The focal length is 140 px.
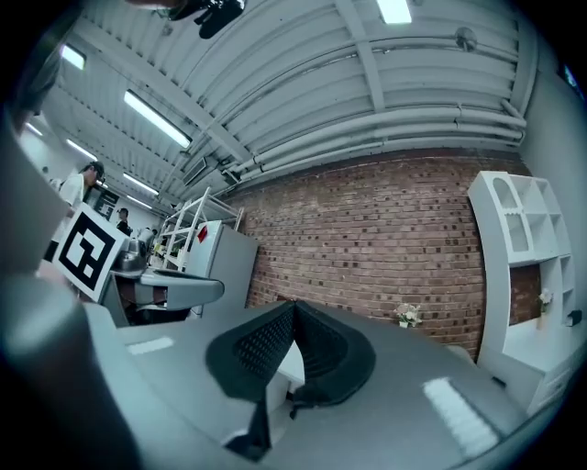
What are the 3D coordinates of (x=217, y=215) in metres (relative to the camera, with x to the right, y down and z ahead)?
(-1.259, -0.273, 2.061)

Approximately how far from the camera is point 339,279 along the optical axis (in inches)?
41.27

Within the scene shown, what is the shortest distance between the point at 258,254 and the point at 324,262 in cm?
82.1

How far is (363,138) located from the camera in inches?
43.95

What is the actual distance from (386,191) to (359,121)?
2.225 feet

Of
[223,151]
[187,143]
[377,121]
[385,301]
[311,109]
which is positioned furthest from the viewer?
[223,151]

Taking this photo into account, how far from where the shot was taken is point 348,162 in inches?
55.68

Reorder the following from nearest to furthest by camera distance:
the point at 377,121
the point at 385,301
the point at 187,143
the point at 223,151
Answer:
the point at 385,301
the point at 377,121
the point at 187,143
the point at 223,151

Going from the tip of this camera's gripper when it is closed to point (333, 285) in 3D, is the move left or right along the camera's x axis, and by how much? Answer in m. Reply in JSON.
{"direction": "right", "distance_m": 0.312}

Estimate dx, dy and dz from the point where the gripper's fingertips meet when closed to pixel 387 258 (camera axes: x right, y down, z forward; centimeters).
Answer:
(69.4, 14.4, 81.0)

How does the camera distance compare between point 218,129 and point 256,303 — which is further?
point 218,129

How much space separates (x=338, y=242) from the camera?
3.824 feet

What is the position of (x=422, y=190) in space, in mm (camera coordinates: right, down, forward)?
(1084, -356, 912)

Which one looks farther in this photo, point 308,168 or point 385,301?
point 308,168

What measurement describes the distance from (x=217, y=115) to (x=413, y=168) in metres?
2.312

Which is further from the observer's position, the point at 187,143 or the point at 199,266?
the point at 187,143

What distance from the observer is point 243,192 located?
2.372 meters

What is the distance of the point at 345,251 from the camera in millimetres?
1108

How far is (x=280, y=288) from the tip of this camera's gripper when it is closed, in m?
1.295

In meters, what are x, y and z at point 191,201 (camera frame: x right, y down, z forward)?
(-2.019, -0.592, 2.277)

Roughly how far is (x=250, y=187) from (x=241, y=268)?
1.515 metres

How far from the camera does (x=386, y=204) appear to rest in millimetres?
1054

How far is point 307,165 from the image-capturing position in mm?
1732

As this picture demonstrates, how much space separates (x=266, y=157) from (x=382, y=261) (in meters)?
1.671

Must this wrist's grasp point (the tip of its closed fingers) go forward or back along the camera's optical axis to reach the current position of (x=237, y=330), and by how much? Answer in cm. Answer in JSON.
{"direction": "back", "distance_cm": 5.3}

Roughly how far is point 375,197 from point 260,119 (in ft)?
5.541

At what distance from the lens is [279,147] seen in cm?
145.6
